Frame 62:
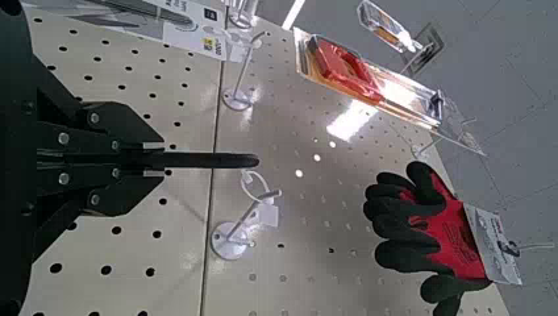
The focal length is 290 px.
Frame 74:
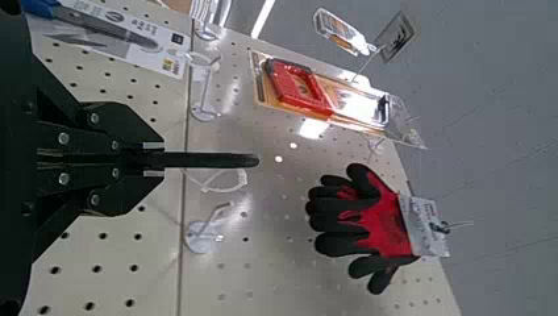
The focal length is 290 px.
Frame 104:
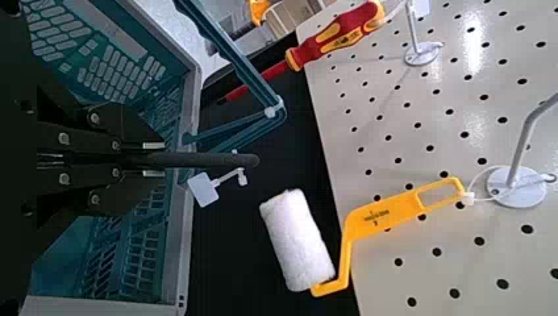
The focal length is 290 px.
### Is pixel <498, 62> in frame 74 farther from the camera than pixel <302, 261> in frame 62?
Yes

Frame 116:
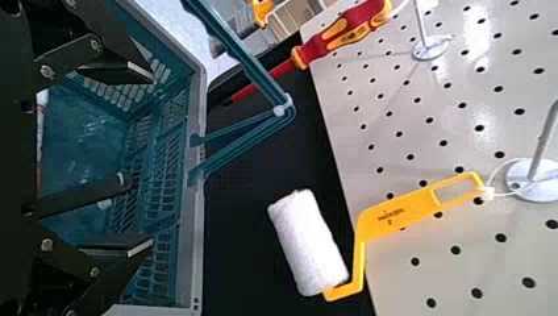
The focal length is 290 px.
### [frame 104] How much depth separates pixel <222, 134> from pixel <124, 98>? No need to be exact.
97mm

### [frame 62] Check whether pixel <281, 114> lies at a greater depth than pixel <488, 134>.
No

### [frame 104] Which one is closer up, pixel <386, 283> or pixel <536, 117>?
Pixel <536, 117>

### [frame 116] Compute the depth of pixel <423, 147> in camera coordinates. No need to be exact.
254mm

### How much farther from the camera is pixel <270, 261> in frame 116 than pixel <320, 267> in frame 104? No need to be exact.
74mm

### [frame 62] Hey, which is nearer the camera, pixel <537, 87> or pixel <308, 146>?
Pixel <308, 146>

